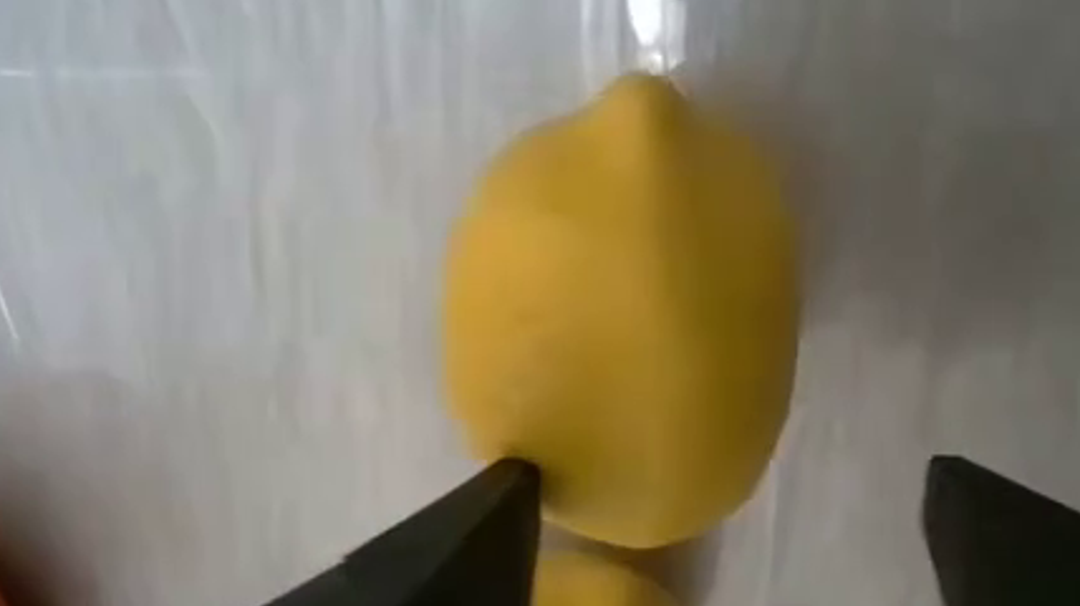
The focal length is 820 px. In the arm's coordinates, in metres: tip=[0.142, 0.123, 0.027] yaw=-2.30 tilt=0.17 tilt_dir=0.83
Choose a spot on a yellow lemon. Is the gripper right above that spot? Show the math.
Yellow lemon: pixel (616, 314)
Going straight down, the gripper lands at: (732, 499)
Gap right in the image ≈ -0.013 m
Gap up in the image ≈ 0.027 m
Image right, in the arm's axes = (cos(yaw), sin(yaw)) = (cos(-2.30), sin(-2.30)) = (-0.666, -0.746)
Image up, in the arm's axes = (-sin(yaw), cos(yaw)) = (0.746, -0.666)
Move = gap right * image right + gap up * image up = -0.013 * (-0.666, -0.746) + 0.027 * (0.746, -0.666) = (0.029, -0.008) m
Goal = tip + move = (0.142, 0.123) + (0.029, -0.008) = (0.171, 0.115) m
Length of the move = sqrt(0.029^2 + (-0.008)^2) = 0.030 m
Lined up (within 0.02 m)? 0.030 >= 0.02, so no
